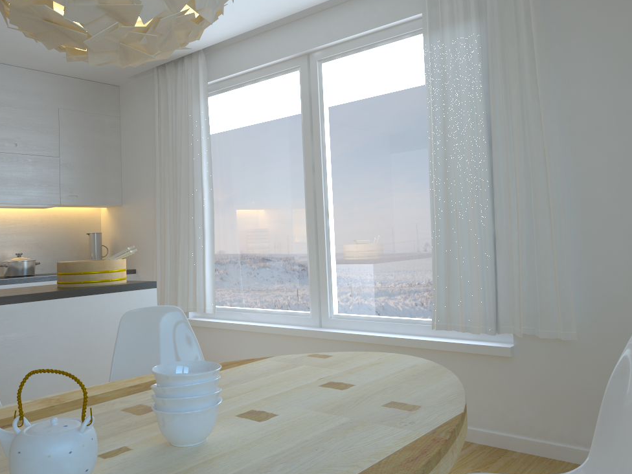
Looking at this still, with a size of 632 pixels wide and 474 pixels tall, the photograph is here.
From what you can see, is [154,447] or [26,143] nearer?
[154,447]

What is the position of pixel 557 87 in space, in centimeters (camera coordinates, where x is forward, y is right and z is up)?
(287, 122, 76)

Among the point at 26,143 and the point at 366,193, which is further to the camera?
the point at 26,143

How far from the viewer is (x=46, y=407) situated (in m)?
1.59

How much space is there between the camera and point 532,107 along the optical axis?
289cm

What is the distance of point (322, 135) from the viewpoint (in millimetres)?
3945

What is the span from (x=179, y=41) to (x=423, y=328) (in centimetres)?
254

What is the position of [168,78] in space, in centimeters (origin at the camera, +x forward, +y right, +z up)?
(481, -126, 135)

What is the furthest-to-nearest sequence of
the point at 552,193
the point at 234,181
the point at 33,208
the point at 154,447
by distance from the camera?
the point at 33,208 → the point at 234,181 → the point at 552,193 → the point at 154,447

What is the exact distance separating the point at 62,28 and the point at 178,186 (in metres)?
3.55

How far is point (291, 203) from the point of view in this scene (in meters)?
4.17

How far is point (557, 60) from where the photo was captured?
2.86 metres

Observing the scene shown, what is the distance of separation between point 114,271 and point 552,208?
236 centimetres

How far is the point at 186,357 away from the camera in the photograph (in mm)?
2444

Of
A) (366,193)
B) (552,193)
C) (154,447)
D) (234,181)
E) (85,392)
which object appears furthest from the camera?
(234,181)

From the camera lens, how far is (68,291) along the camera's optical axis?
2942 mm

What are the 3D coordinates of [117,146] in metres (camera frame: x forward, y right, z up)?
(5.40, -1.89, 0.87)

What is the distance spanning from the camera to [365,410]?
1441 millimetres

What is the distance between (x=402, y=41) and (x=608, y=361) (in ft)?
7.04

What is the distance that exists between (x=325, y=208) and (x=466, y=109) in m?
1.25

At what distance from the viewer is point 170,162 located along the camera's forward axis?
4810 mm

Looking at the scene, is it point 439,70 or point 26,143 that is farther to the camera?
point 26,143

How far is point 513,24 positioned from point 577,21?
0.30 m
